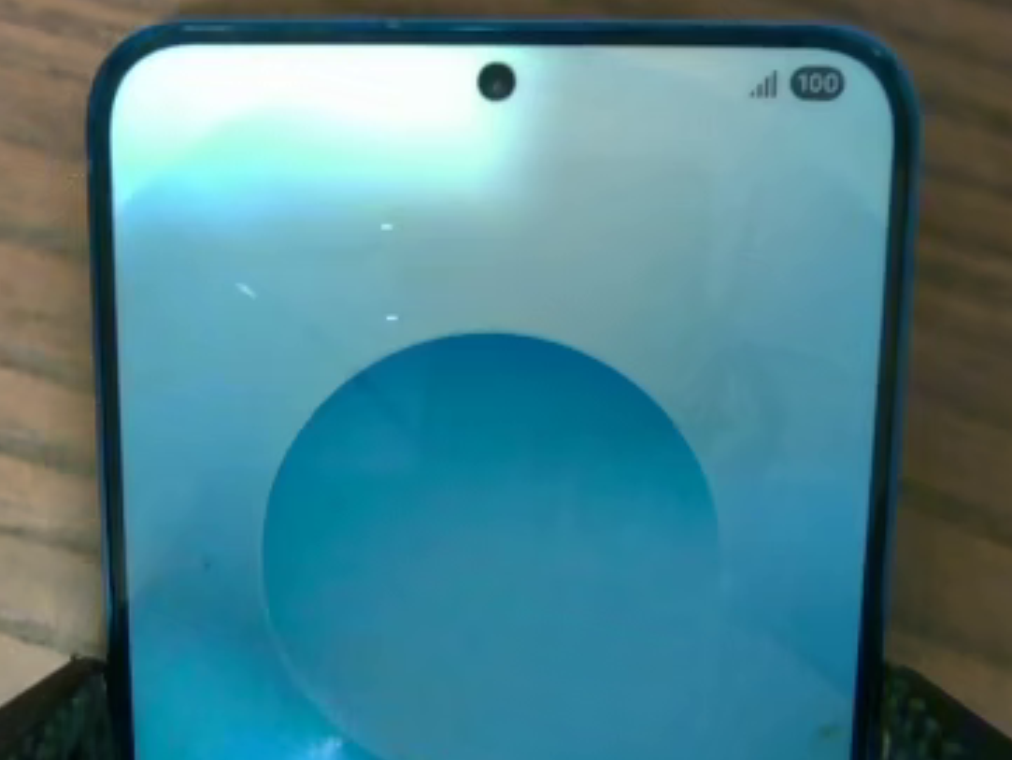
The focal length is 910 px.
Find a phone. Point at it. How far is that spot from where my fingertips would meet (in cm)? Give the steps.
Where the fingertips would meet: pixel (490, 718), depth ≈ 9.5 cm
Phone: pixel (503, 253), depth ≈ 8.3 cm
Ahead = object depth − fingertip depth = 8.3 − 9.5 = -1.2 cm
Right of the fingertips ≈ 0.1 cm
Down from the fingertips ≈ -4.7 cm
Total distance = √(ahead² + right² + down²) = √((-1.2)² + 0.1² + (-4.7)²) = 4.9 cm
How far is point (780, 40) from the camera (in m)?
0.08
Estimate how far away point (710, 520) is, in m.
0.09
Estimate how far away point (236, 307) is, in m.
0.08
